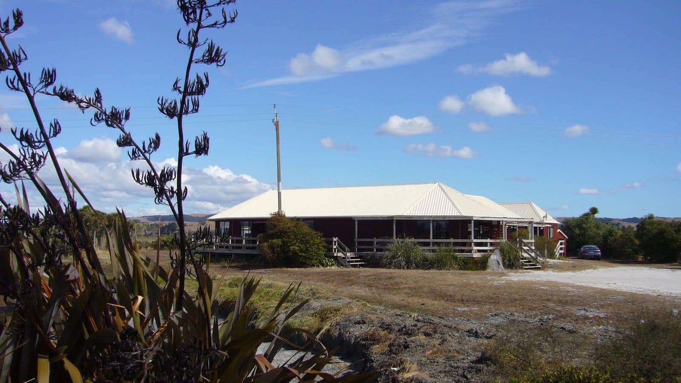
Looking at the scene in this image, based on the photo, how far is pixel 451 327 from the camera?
10.1m

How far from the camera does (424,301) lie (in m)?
14.7

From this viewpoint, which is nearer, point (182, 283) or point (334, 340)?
point (182, 283)

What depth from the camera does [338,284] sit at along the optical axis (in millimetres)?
19422

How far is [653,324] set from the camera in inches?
265

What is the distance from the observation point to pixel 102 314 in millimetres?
3633

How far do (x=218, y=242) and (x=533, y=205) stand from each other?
50.3 metres

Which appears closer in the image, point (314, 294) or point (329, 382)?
point (329, 382)

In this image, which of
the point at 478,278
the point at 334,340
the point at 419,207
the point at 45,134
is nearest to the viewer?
the point at 45,134

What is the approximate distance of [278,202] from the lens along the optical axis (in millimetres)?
34188

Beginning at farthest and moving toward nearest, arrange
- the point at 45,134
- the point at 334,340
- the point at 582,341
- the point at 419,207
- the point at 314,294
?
the point at 419,207
the point at 314,294
the point at 334,340
the point at 582,341
the point at 45,134

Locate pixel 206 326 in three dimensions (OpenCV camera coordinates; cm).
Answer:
(-85, 86, 363)

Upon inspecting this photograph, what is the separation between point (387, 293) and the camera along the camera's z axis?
16547 mm

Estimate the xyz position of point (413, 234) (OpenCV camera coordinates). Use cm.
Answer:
(406, 238, 3169)

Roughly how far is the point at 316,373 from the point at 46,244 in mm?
1878

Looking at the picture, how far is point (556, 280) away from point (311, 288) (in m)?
10.5

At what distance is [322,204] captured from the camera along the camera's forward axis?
36375 mm

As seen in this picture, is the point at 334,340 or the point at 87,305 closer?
the point at 87,305

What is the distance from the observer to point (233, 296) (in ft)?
47.5

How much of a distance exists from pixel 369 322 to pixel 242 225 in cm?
2792

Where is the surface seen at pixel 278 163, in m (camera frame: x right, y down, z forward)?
(-3.68, -1.68, 33.91)

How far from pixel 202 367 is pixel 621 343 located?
5088 mm

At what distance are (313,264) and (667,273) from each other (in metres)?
16.8
